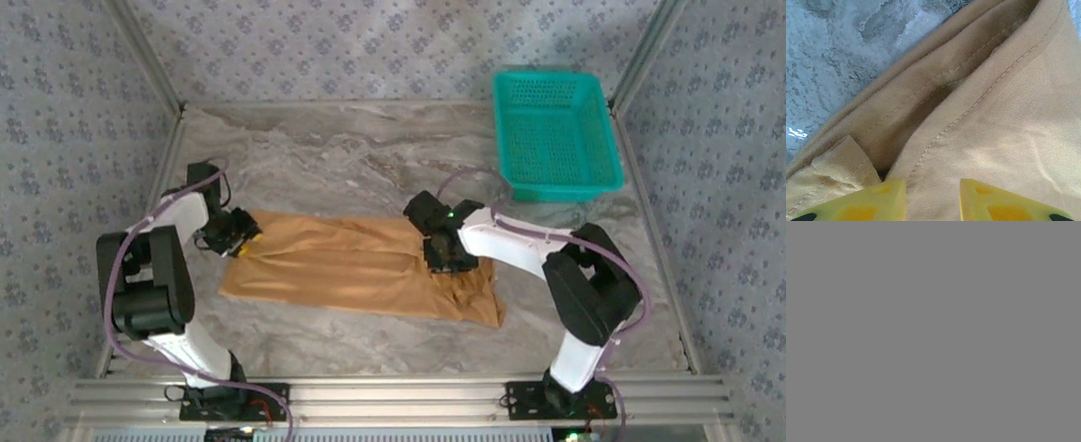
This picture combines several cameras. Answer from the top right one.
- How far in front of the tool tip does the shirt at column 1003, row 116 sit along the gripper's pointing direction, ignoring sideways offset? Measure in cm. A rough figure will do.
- about 2 centimeters
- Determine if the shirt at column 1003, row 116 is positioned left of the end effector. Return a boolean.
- false
